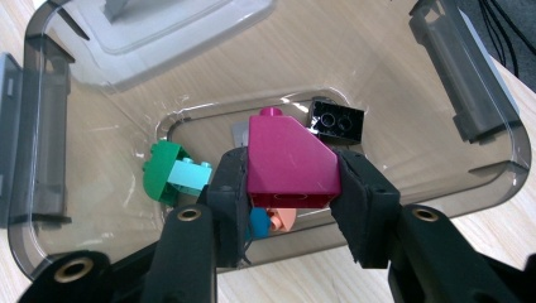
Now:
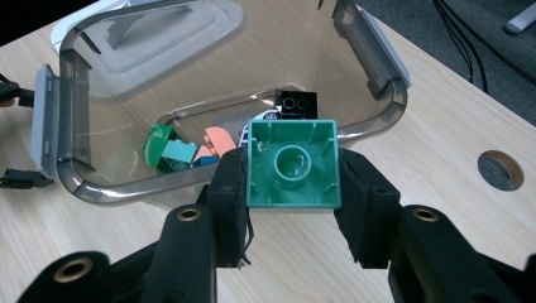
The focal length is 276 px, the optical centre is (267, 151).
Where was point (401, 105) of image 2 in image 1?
[522, 167]
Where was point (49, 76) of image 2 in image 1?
[12, 69]
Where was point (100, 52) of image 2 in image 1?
[88, 36]
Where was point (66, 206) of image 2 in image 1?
hidden
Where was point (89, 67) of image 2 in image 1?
[70, 59]
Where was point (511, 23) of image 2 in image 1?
out of view
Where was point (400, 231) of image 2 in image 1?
on the gripper
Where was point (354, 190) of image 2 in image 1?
on the gripper
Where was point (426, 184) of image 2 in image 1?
[485, 231]
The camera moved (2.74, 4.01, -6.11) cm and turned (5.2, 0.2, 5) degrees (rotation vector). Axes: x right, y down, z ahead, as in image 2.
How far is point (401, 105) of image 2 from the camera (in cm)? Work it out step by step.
In image 1: (522, 167)
Lens distortion: small
With the camera's turn undone = (522, 167) rotated by (-5.2, -0.2, -5) degrees = (523, 170)
Parallax in x = 523 - 401 = 122 px
Pixels from centre = 523 - 267 = 256 px
Depth = (focal length × move right - pixels from centre × move ahead) / parallax = (276 × 2.74 - 256 × (-6.11)) / 122 = (756.24 - (-1564.16)) / 122 = 2320.4 / 122 = 19.0 cm
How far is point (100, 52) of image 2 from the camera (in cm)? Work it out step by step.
In image 1: (88, 36)
Lens distortion: small
With the camera's turn undone = (88, 36) rotated by (-5.2, -0.2, -5) degrees = (84, 80)
Parallax in y = 80 - 52 = 28 px
Pixels from centre = 80 - 151 = -71 px
Depth = (focal length × move down - pixels from centre × move ahead) / parallax = (276 × 4.01 - (-71) × (-6.11)) / 28 = (1106.76 - 433.81) / 28 = 672.95 / 28 = 24.0 cm
